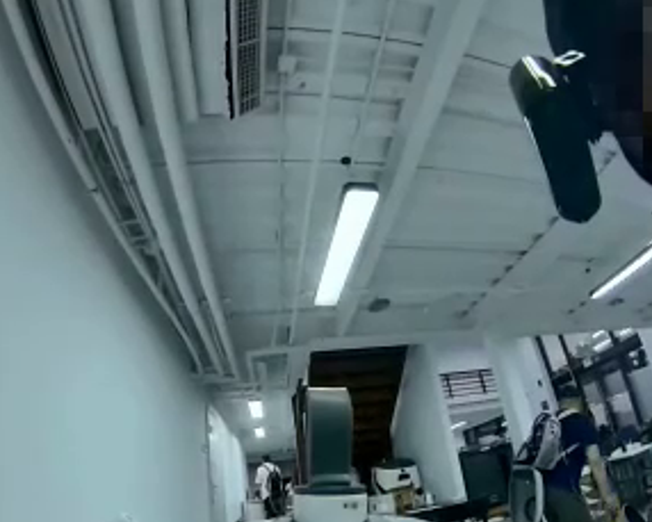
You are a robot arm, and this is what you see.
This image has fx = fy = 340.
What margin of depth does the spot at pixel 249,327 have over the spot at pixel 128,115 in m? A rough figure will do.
2.3

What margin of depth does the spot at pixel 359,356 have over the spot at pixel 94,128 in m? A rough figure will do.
2.5

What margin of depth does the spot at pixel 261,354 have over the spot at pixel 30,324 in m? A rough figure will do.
2.4

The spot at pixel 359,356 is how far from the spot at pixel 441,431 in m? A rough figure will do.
1.3

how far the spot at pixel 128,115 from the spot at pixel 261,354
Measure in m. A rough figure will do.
2.7

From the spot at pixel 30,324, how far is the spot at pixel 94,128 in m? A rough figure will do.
1.0

